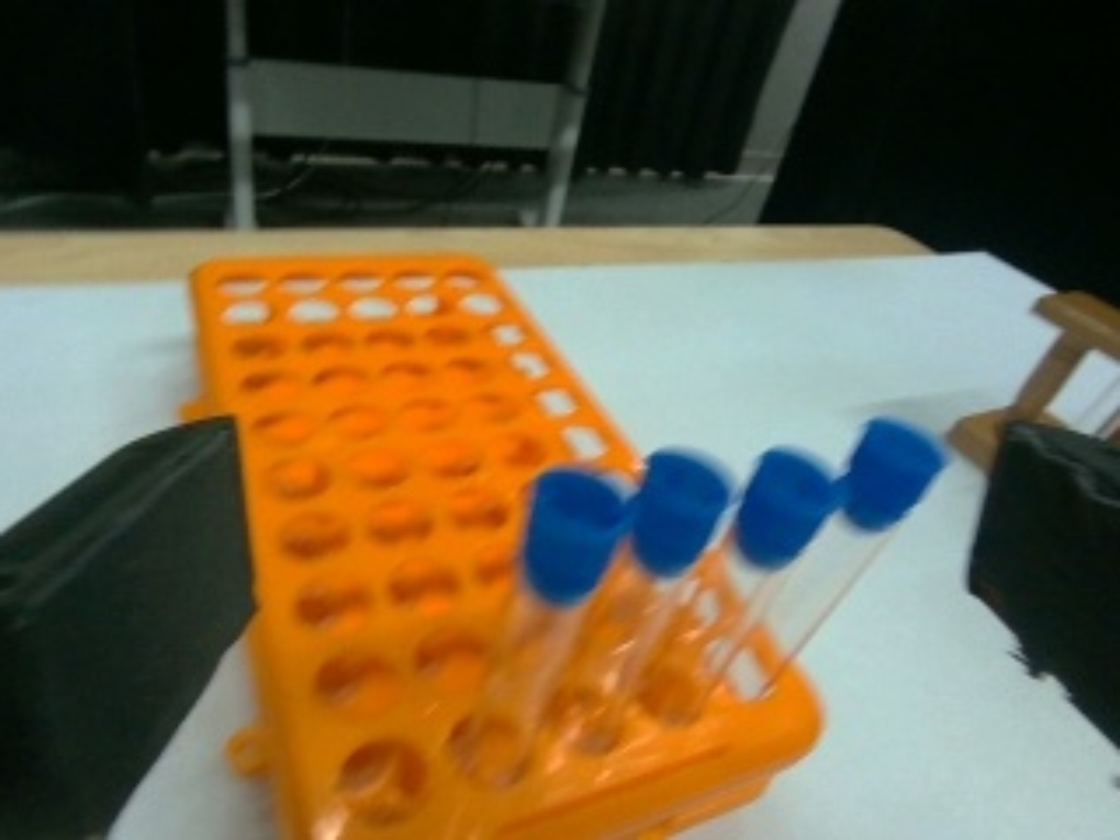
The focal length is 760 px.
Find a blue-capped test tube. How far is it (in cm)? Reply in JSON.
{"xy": [579, 516], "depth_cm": 12.1}
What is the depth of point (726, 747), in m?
0.171
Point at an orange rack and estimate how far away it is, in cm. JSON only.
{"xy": [393, 379], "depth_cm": 26.2}
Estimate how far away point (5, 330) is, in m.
0.313
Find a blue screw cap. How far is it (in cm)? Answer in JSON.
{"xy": [680, 498], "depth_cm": 12.7}
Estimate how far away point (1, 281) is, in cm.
37.0
